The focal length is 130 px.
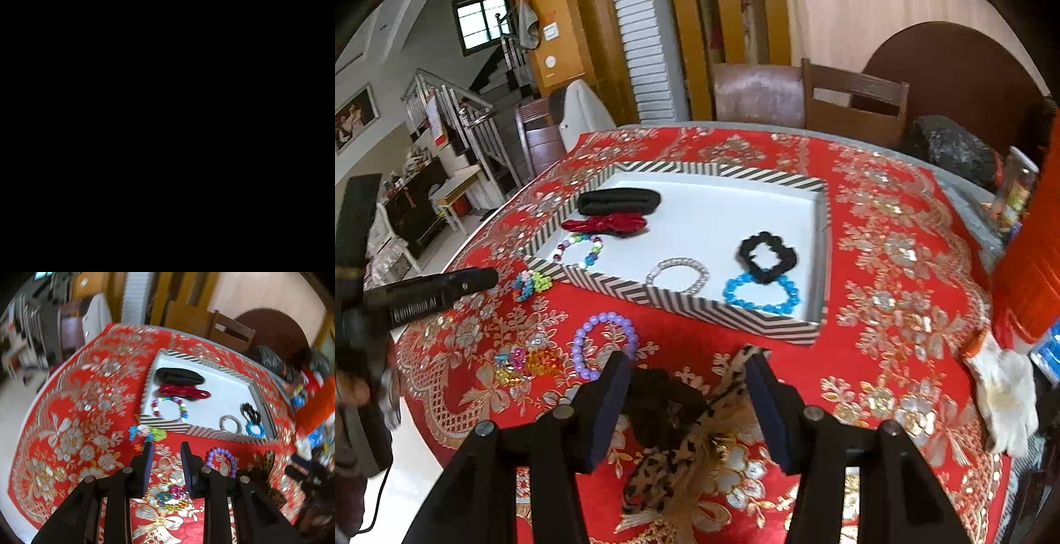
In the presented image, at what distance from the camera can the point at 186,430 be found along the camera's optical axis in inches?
8.38

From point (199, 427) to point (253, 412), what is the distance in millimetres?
213

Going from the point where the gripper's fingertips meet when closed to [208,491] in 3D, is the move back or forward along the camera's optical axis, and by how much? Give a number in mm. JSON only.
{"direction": "back", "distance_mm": 71}

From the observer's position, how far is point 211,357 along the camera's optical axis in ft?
1.463

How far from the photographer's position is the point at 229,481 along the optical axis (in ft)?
0.223

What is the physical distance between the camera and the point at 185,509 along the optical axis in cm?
15.2

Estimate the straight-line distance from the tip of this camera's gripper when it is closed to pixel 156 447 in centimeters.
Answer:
7.9

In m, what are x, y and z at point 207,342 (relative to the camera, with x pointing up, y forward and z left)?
(0.346, 0.548, -0.195)

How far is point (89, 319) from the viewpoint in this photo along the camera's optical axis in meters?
0.589

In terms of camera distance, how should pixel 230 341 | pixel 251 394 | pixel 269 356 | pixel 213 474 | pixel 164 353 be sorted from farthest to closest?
1. pixel 230 341
2. pixel 269 356
3. pixel 251 394
4. pixel 164 353
5. pixel 213 474

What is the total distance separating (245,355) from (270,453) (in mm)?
982

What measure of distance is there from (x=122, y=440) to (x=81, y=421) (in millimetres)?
90

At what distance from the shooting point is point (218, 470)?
0.653 ft

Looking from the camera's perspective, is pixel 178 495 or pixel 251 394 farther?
pixel 251 394

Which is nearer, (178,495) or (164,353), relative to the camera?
(178,495)

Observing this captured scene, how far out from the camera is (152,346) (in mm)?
398

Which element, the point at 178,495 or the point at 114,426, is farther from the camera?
the point at 114,426

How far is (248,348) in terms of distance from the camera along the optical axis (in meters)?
0.835

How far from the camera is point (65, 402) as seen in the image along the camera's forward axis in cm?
20.8

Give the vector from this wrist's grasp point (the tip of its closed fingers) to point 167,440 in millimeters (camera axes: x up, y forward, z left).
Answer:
(-12, 85, 1)

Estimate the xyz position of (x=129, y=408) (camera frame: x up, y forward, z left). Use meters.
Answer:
(0.007, 0.236, 0.072)

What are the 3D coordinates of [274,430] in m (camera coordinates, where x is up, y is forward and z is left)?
(-0.045, 0.248, -0.279)

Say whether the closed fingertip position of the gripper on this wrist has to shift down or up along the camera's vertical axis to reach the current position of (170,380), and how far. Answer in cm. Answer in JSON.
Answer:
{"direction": "up", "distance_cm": 10.2}

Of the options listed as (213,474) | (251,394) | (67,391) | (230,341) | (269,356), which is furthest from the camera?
(230,341)

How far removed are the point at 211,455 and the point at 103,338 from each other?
20.32 inches

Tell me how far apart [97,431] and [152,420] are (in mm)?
98

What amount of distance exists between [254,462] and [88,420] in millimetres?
347
